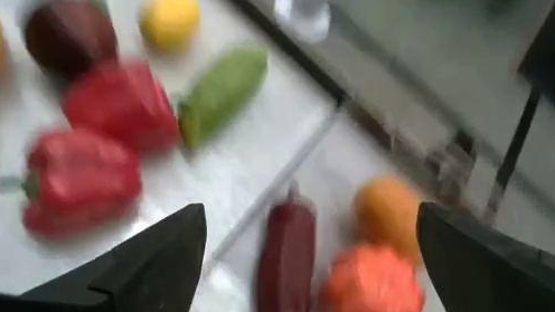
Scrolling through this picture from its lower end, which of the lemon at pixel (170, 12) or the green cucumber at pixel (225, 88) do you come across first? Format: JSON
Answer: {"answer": "the green cucumber"}
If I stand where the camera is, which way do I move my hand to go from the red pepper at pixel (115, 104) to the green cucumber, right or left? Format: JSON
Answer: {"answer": "right"}
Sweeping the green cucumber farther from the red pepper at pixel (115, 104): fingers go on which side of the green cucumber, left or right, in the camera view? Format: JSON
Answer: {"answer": "left"}
